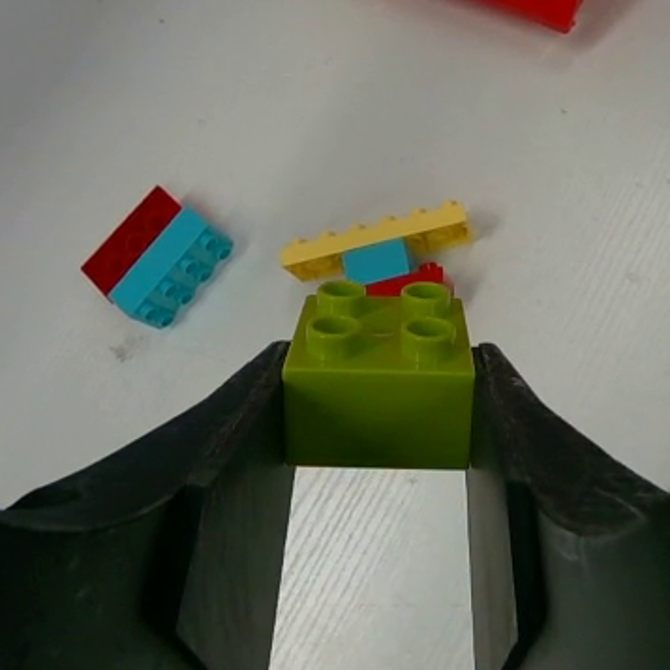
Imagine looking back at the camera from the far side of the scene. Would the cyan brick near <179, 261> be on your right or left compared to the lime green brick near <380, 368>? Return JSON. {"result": "right"}
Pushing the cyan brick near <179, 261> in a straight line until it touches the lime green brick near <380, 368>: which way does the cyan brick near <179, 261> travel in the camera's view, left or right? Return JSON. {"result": "right"}
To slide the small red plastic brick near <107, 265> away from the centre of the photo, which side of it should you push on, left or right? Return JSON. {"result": "right"}
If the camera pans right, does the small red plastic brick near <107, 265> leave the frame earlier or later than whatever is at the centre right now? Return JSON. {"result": "earlier"}
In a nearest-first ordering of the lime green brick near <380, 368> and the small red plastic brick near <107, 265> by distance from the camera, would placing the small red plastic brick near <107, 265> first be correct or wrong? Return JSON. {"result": "wrong"}
